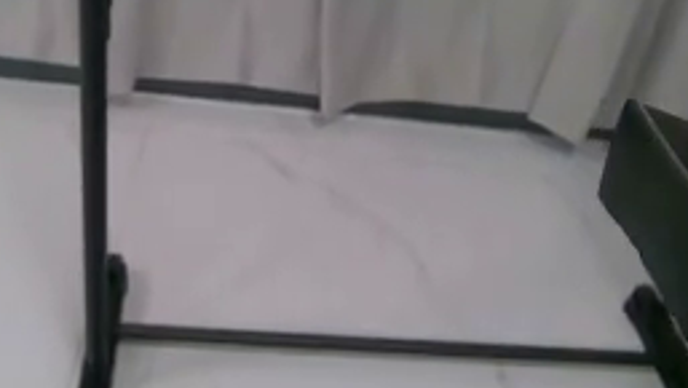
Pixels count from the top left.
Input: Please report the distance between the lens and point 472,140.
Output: 1.57 m
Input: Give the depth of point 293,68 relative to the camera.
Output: 1.54 m
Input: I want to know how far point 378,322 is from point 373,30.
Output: 0.56 m
